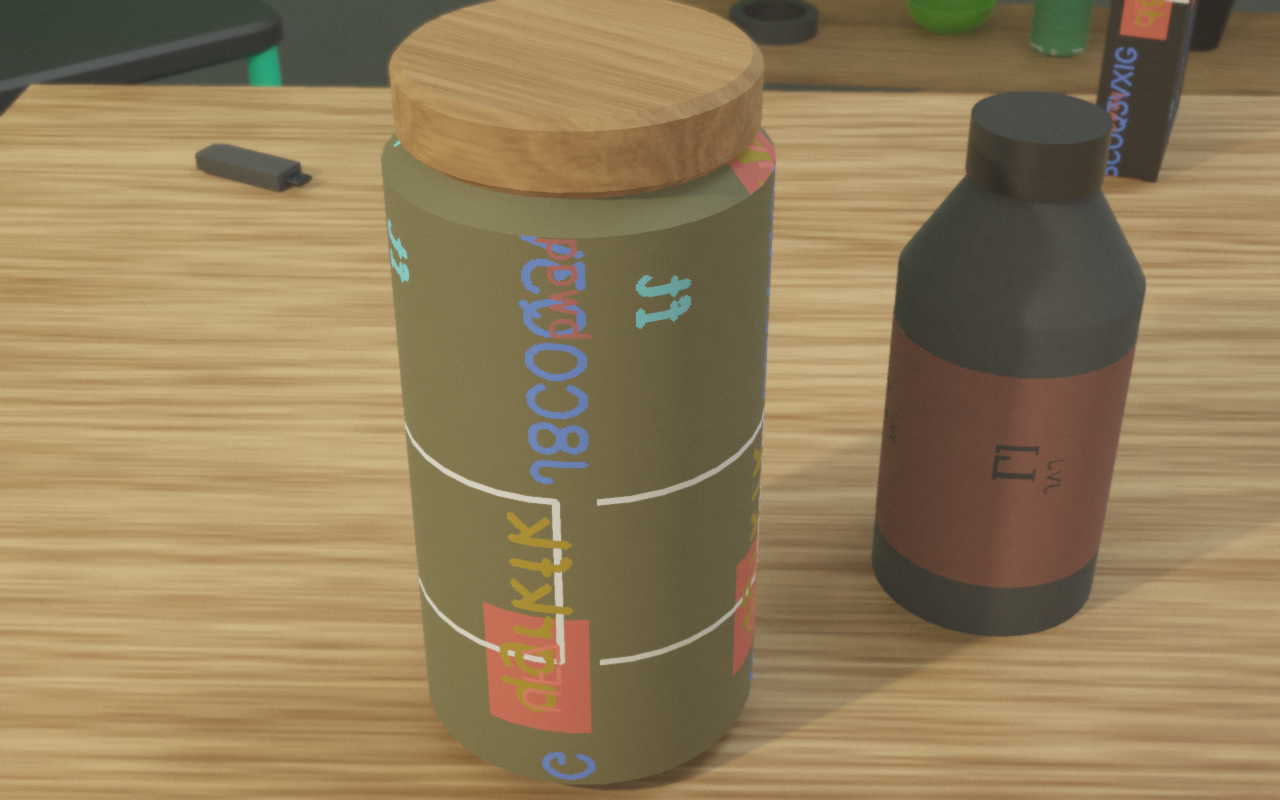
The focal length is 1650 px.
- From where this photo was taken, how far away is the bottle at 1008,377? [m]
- 0.359m.
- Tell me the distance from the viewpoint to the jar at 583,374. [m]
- 0.294m.
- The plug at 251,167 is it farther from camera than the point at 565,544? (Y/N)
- Y.
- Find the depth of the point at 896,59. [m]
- 1.881m.
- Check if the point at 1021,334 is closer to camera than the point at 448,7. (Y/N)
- Y.
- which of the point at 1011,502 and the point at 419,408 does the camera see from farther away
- The point at 1011,502.
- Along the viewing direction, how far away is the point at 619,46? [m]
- 0.301m.
